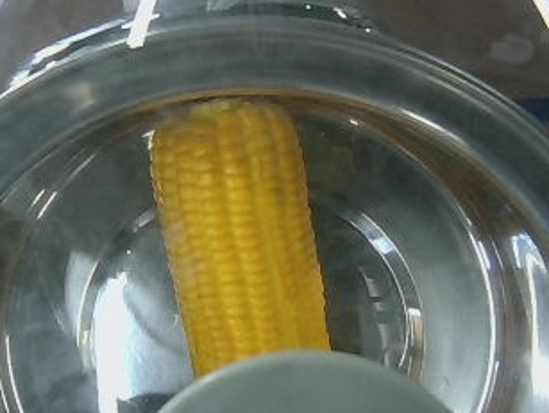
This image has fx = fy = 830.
Question: Find the distance between the point at x=88, y=179 and the camera. Reply in plain English.
Answer: About 0.257 m from the camera.

Question: Camera-wise, the point at x=410, y=199 or the point at x=215, y=38, which is closer? Reply in plain English.
Answer: The point at x=215, y=38 is closer to the camera.

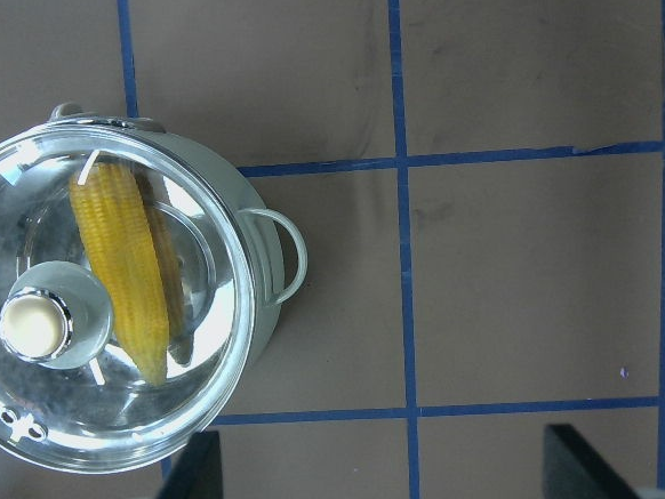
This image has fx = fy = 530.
Question: Find the distance between the point at x=423, y=338 and the camera. Reply in plain English.
Answer: About 0.498 m from the camera.

Question: Camera-wise, the point at x=1, y=201 or the point at x=229, y=415, which is closer? Reply in plain English.
Answer: The point at x=1, y=201 is closer to the camera.

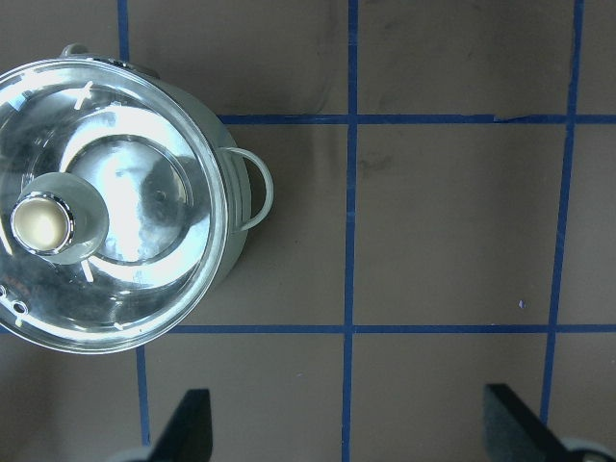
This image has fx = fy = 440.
Question: Find the distance between the point at x=466, y=262 and the camera. Reply in plain English.
Answer: About 0.508 m from the camera.

Question: Camera-wise, the point at x=252, y=192 or the point at x=101, y=169, which is closer? Reply in plain English.
Answer: The point at x=101, y=169 is closer to the camera.

